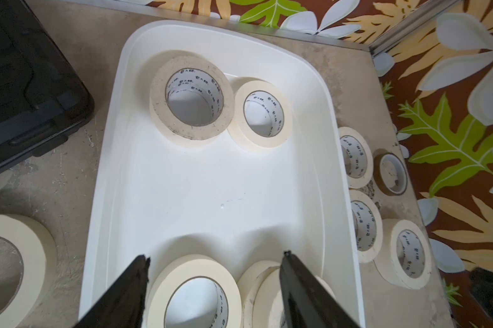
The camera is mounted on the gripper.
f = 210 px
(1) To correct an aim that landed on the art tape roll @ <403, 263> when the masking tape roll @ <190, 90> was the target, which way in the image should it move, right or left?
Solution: Left
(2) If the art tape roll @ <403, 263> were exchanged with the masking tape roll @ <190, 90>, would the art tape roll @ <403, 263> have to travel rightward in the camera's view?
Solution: No
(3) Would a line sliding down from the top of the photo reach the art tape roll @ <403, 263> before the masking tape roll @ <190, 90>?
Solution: No
